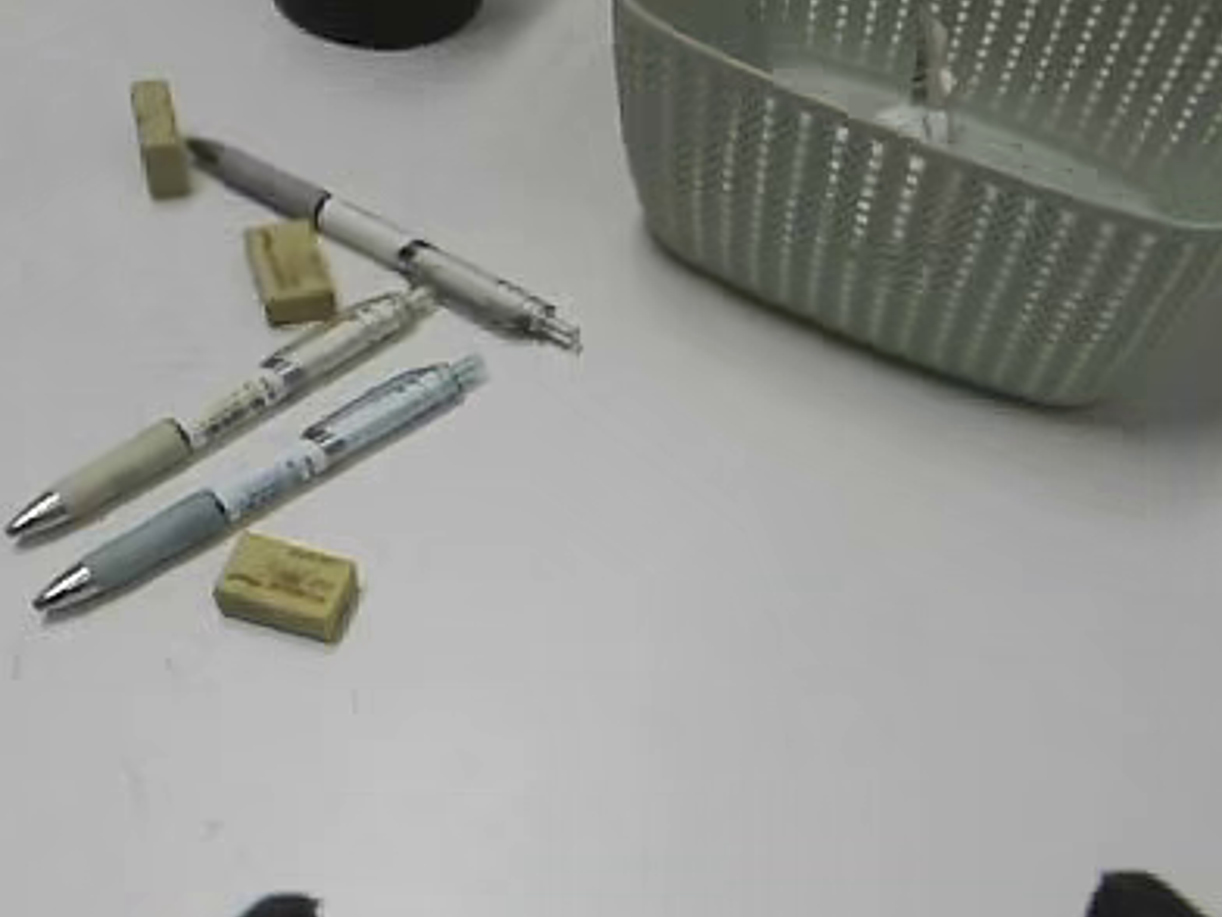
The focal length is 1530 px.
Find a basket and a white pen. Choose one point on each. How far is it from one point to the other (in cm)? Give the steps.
Basket: at (1017, 251), depth ≈ 43.2 cm
White pen: at (310, 360), depth ≈ 45.3 cm
Gap across the image ≈ 20.7 cm
Depth gap = 45.3 - 43.2 = 2.1 cm
Straight-line distance = √(gap across the image² + depth gap²) = √(20.7² + 2.1²) = 20.8 cm
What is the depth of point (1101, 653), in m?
0.44
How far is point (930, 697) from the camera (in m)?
0.42
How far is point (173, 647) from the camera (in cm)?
40.5
